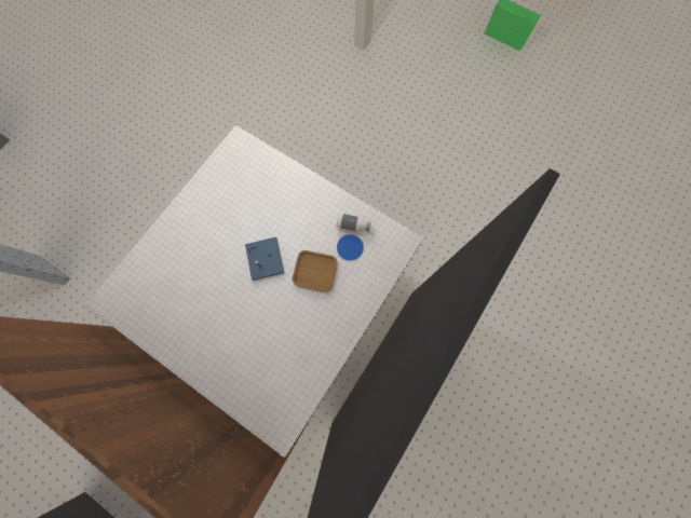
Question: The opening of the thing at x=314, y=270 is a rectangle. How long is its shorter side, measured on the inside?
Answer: 10.3 cm

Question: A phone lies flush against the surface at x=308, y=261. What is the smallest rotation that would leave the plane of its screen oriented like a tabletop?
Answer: 0 degrees

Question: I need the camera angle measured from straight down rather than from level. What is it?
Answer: 14 degrees

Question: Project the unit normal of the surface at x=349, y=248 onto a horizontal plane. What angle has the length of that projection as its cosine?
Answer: 90 degrees

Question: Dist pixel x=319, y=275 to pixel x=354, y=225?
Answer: 19.9 cm

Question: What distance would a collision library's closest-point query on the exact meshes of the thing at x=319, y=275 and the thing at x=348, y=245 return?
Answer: 1.7 cm

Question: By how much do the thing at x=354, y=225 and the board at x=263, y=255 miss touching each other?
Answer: 19.8 cm

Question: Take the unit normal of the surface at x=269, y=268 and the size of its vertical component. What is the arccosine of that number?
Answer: 1 degree

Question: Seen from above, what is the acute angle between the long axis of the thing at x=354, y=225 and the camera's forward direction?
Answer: 73 degrees

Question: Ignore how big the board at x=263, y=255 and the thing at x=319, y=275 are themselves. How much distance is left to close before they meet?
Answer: 3.2 cm

